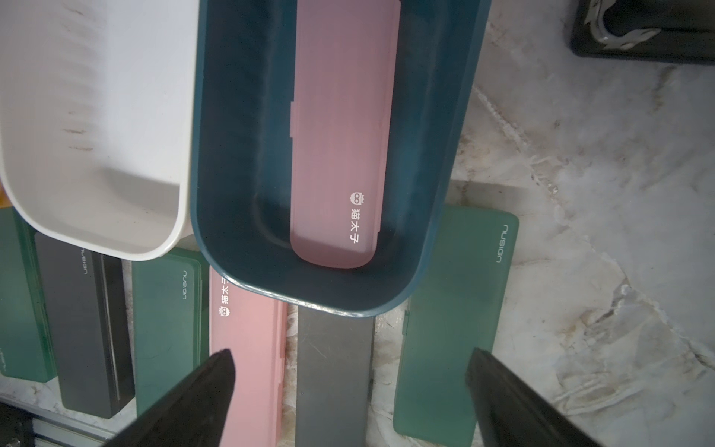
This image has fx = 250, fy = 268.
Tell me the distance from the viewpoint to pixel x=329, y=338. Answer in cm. 22.3 cm
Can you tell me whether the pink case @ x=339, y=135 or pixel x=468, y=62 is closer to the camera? pixel x=468, y=62
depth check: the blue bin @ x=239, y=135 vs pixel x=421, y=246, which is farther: the blue bin @ x=239, y=135
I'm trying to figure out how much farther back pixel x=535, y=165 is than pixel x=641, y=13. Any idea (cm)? 6.9 cm
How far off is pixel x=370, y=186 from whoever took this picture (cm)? 19.1 cm
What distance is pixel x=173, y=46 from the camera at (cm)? 22.3 cm
